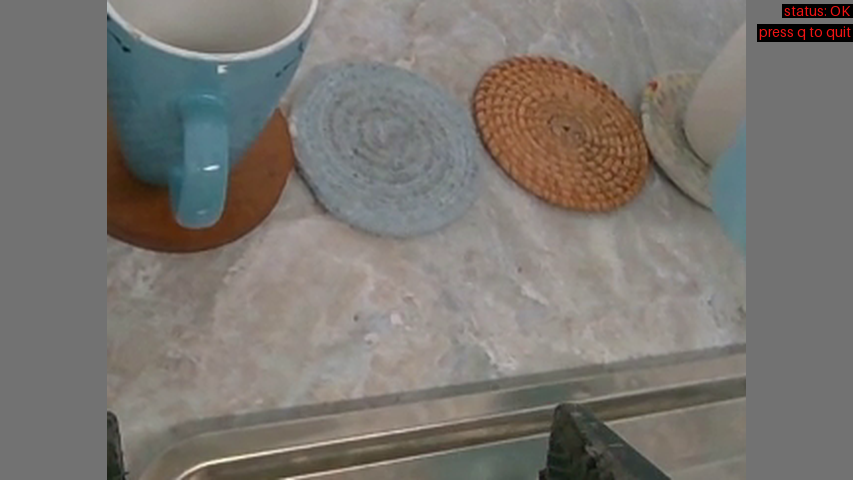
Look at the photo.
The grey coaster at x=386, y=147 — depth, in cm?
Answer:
~39.5 cm.
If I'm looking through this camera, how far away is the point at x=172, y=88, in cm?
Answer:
~25.2 cm.
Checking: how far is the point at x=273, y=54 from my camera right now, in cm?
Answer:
~25.4 cm.
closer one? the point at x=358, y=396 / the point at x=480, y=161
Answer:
The point at x=358, y=396.
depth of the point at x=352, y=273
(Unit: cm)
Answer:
~35.8 cm.
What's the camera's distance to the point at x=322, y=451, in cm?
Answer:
~30.5 cm.
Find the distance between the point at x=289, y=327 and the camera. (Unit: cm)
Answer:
~33.3 cm.
